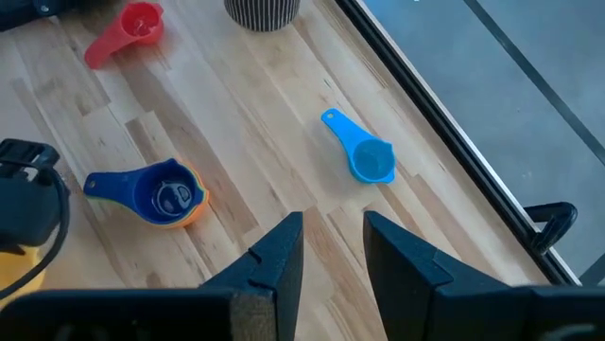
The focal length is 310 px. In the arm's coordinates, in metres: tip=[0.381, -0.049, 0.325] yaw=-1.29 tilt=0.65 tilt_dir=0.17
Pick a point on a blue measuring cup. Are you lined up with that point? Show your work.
Blue measuring cup: pixel (371, 155)
Spot straight below the gripper: (296, 252)
Gap right in the picture: about 0.108 m
Gap up in the picture: about 0.141 m
Picture right, in the arm's axes = (cos(yaw), sin(yaw)) = (cos(-1.29), sin(-1.29)) = (0.277, -0.961)
Picture up, in the arm's axes = (-sin(yaw), cos(yaw)) = (0.961, 0.277)
Move = gap right * picture right + gap up * picture up = 0.108 * (0.277, -0.961) + 0.141 * (0.961, 0.277) = (0.165, -0.065) m
Goal = tip + move = (0.381, -0.049) + (0.165, -0.065) = (0.546, -0.114) m
Length of the move = sqrt(0.165^2 + (-0.065)^2) = 0.177 m
Lined up (within 0.02 m)? 0.177 >= 0.02, so no
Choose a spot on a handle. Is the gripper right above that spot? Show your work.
Handle: pixel (350, 133)
Spot straight below the gripper: (296, 252)
Gap right in the picture: about 0.075 m
Gap up in the picture: about 0.170 m
Picture right, in the arm's axes = (cos(yaw), sin(yaw)) = (cos(-1.29), sin(-1.29)) = (0.277, -0.961)
Picture up, in the arm's axes = (-sin(yaw), cos(yaw)) = (0.961, 0.277)
Move = gap right * picture right + gap up * picture up = 0.075 * (0.277, -0.961) + 0.170 * (0.961, 0.277) = (0.184, -0.025) m
Goal = tip + move = (0.381, -0.049) + (0.184, -0.025) = (0.565, -0.074) m
Length of the move = sqrt(0.184^2 + (-0.025)^2) = 0.186 m
Lined up (within 0.02 m)? 0.186 >= 0.02, so no
